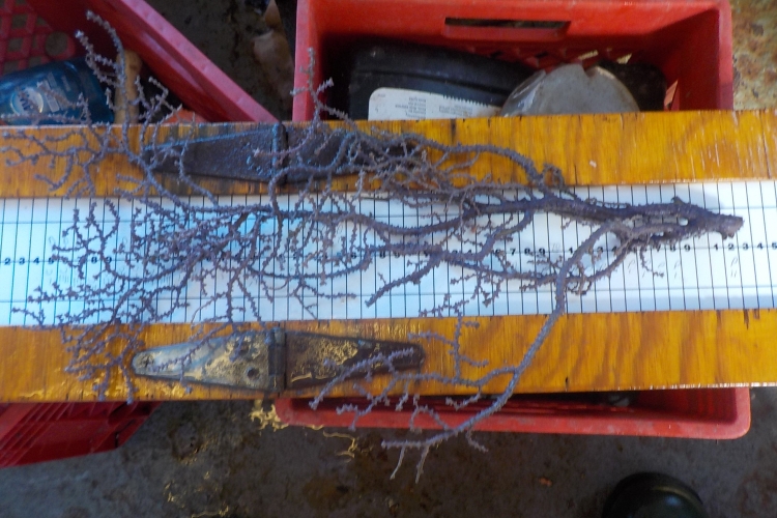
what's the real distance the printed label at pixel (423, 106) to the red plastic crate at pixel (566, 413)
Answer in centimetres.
About 25.7 centimetres, straight-line.

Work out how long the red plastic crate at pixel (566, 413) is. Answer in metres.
Around 0.334 metres, longest side.

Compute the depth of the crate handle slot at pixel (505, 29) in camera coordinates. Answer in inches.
I'd estimate 20.5 inches.

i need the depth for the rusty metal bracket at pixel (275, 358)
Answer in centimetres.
About 43.3 centimetres from the camera.

